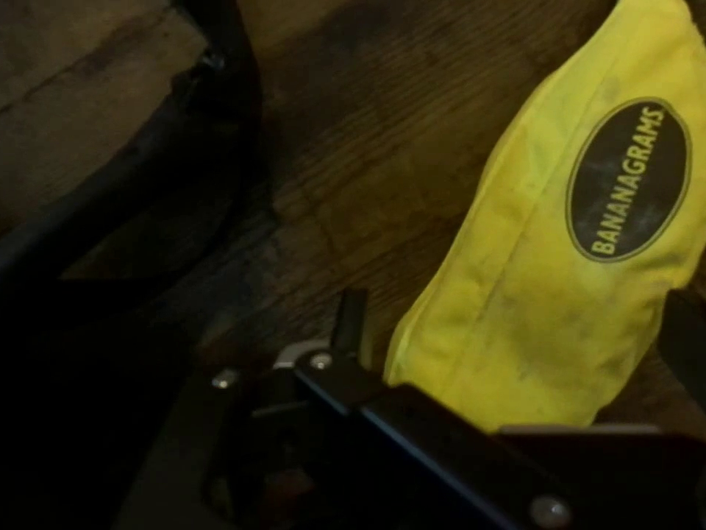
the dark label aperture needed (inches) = 1.4
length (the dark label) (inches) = 2.0
